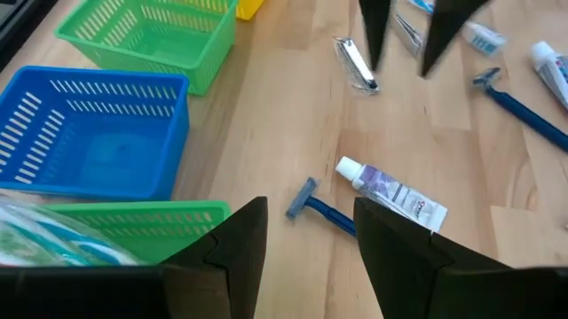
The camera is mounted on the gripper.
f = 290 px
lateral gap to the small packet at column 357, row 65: 0.07 m right
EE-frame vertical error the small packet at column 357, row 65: 0.05 m up
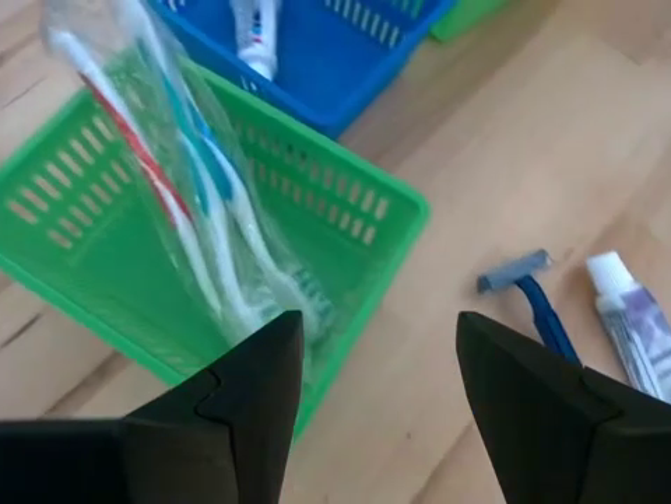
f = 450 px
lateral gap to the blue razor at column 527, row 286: 0.08 m right
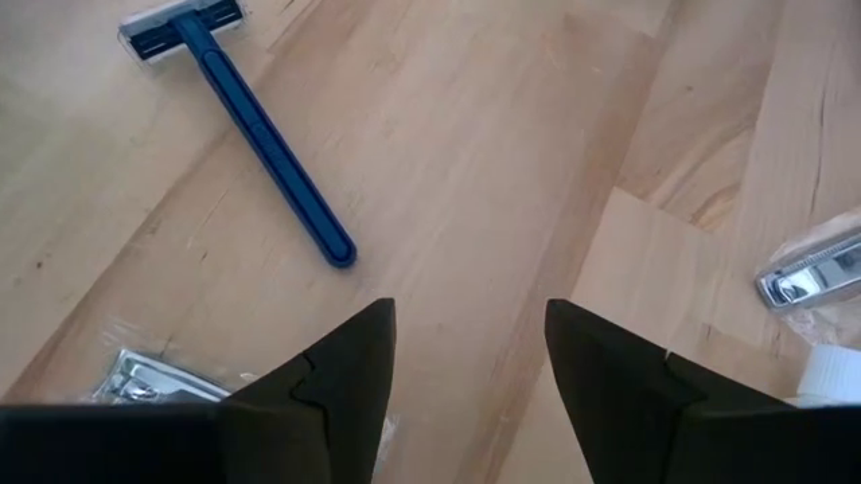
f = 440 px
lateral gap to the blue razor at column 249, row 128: 0.07 m left
